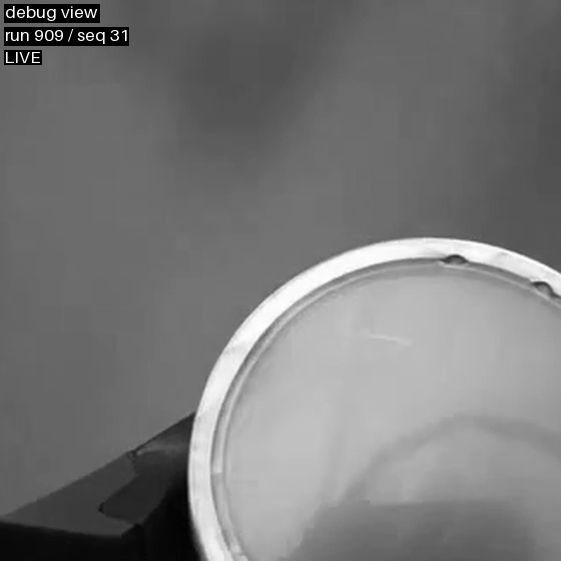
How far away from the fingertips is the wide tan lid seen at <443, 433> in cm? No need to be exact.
3
